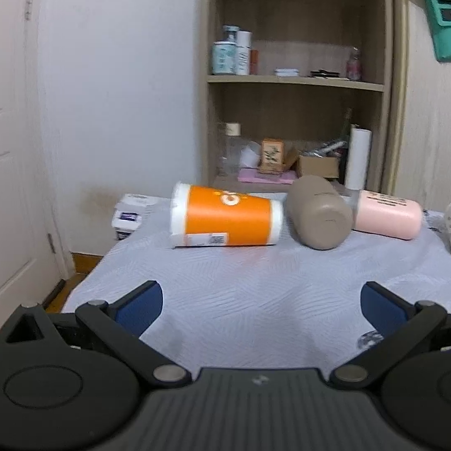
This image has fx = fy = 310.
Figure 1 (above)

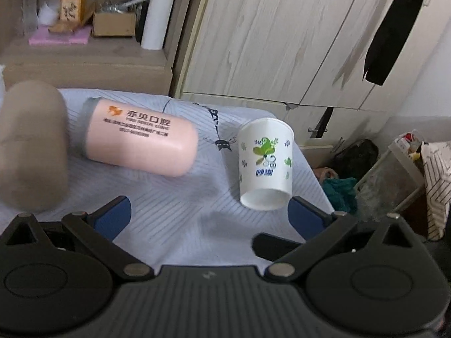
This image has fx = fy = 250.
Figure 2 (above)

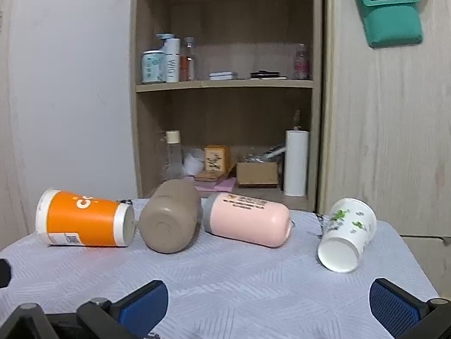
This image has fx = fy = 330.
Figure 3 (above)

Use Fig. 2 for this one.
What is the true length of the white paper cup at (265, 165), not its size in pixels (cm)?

about 10.1 centimeters

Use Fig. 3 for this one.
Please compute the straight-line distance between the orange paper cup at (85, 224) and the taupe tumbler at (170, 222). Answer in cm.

about 12.9 centimeters

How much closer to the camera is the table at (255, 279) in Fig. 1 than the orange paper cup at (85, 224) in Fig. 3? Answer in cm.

5.3 centimeters

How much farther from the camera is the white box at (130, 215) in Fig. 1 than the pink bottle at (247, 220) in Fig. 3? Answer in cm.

55.9 centimeters

